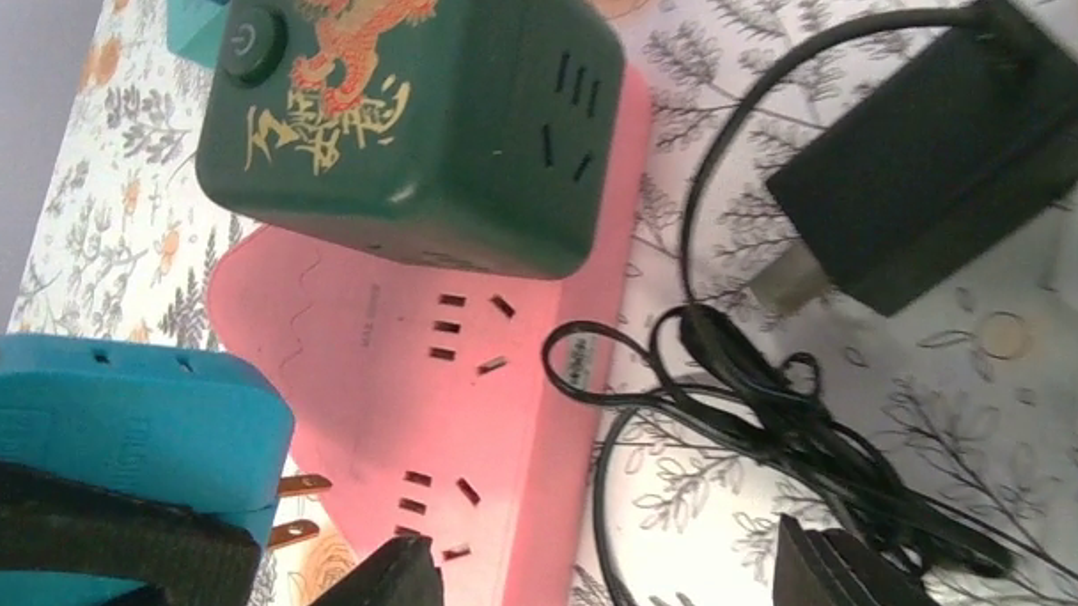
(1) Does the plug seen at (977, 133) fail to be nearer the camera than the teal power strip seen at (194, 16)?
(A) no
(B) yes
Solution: A
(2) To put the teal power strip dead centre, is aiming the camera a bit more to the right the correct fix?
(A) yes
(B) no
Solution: B
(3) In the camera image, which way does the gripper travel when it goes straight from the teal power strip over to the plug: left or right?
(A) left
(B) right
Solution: B
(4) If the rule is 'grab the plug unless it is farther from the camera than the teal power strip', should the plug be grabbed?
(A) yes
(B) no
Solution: A
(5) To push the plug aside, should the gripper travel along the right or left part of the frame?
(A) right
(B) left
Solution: A
